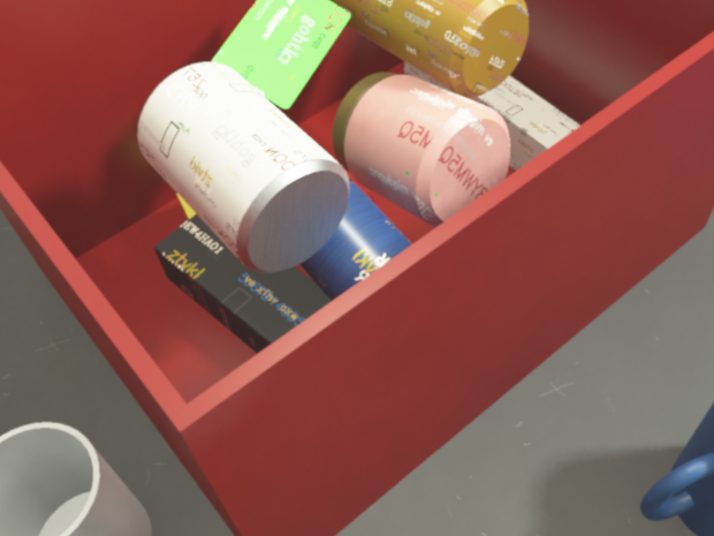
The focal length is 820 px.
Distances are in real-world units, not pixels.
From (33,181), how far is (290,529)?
0.294m

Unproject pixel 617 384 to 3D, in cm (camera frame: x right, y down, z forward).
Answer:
(17.3, 7.7, 53.7)

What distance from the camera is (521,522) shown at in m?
0.490

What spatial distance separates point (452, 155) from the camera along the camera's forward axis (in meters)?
0.487

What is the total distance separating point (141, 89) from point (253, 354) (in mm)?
198

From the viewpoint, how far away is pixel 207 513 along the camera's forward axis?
0.507 meters

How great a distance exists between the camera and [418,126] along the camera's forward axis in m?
0.489

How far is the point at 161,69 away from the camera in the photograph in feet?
1.856

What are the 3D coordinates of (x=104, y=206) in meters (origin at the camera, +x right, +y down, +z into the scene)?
(-0.187, -0.045, 0.611)

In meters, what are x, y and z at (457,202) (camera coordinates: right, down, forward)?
(0.063, -0.041, 0.509)

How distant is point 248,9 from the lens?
0.581 meters

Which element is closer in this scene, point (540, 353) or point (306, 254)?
point (306, 254)

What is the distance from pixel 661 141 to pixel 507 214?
125 mm

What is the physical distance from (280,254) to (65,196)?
21.9 cm

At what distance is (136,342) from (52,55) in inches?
10.33

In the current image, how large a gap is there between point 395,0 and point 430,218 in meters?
0.138

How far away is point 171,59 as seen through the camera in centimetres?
56.5

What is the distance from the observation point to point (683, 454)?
1.547 ft

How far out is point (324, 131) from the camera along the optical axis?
686 millimetres
